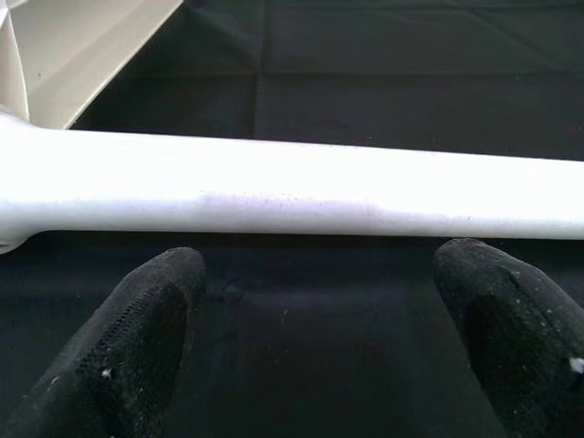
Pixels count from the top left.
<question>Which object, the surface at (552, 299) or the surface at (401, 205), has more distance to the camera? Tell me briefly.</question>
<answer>The surface at (401, 205) is deeper.</answer>
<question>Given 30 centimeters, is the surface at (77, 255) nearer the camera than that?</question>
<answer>Yes.</answer>
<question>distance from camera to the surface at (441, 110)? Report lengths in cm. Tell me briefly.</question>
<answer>It's 25.5 centimeters away.</answer>
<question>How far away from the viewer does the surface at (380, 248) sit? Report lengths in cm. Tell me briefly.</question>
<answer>Depth: 17.3 centimeters.</answer>
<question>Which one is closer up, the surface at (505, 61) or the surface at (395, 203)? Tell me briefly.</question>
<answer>Pretty sure it's the surface at (395, 203).</answer>
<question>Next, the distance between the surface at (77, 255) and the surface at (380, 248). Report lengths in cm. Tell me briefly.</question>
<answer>They're about 13.5 centimeters apart.</answer>
